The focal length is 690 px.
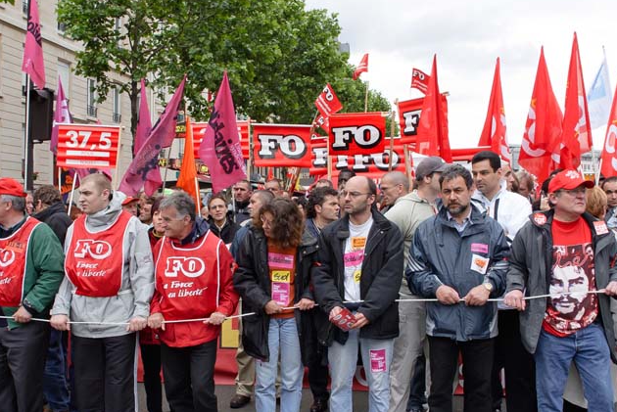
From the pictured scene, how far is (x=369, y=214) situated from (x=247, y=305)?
3.67ft

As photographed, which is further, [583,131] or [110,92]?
[110,92]

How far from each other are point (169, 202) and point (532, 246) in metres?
2.48

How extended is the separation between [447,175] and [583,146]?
4.27m

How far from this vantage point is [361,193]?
4945 millimetres

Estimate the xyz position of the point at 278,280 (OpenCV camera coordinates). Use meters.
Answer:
(-0.22, 0.54, 4.98)

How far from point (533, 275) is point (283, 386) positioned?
1899 millimetres

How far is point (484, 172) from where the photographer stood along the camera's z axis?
5.77 meters

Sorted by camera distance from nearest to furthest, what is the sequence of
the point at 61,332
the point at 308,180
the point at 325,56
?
1. the point at 61,332
2. the point at 325,56
3. the point at 308,180

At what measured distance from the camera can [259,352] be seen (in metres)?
4.91

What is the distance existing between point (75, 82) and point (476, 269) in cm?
2745

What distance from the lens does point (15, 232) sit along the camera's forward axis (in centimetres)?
513

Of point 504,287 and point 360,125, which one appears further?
point 360,125

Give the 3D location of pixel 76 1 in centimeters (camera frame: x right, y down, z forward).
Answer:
(-626, -553, 1851)

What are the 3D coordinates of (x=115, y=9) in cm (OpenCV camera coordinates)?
(-510, -519, 1812)

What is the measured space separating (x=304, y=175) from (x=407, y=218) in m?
33.9

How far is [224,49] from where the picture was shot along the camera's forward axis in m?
18.9

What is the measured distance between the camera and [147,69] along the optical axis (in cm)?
1857

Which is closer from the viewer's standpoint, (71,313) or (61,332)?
(71,313)

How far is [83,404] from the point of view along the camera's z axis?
16.6 ft

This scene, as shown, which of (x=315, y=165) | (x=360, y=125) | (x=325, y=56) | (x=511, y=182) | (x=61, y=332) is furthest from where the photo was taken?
(x=325, y=56)

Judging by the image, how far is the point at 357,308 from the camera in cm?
494

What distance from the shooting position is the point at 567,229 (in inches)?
186
